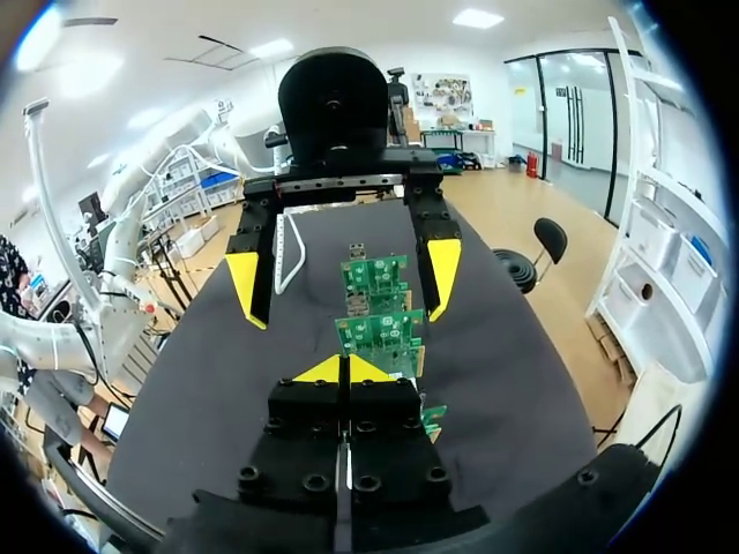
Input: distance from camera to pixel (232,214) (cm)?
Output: Depth: 370.2 cm.
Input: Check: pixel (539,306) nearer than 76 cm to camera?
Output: no
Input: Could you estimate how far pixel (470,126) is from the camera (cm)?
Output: Looks like 344.5 cm.
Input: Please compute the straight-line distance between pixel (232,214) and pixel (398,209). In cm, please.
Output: Estimated: 380.1 cm.
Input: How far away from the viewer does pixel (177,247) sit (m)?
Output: Approximately 2.515 m.
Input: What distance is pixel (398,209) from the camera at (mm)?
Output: Roughly 704 mm.
